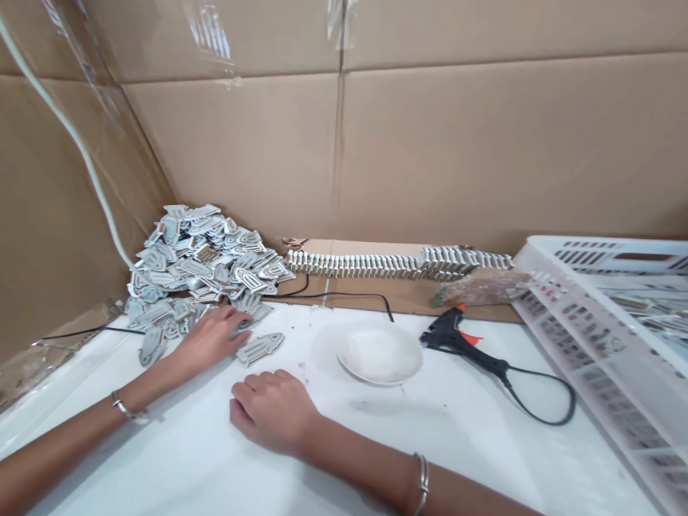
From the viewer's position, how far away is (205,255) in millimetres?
451

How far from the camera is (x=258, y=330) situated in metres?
0.408

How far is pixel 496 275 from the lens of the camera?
1.439 feet

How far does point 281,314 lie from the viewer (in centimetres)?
44.7

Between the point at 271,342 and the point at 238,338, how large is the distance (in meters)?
0.054

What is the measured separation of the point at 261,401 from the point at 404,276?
39.2cm

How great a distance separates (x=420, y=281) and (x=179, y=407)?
1.619 feet

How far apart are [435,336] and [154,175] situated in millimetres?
638

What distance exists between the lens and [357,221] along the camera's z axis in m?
0.512

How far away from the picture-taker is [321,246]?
2.199 feet

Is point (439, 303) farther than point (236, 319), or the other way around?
point (439, 303)

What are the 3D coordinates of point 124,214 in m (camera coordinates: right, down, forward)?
(-0.395, -0.105, 0.378)

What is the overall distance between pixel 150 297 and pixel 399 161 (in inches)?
22.07

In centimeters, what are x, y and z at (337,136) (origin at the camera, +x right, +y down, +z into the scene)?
(-1.2, -25.8, 38.1)

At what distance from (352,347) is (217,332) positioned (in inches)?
7.63

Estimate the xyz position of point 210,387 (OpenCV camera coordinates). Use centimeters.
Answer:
(-18.8, 24.3, 32.3)

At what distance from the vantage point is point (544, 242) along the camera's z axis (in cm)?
48.2

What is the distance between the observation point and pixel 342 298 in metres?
0.492

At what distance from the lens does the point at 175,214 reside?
429 mm

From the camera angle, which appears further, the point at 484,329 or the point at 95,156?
the point at 484,329
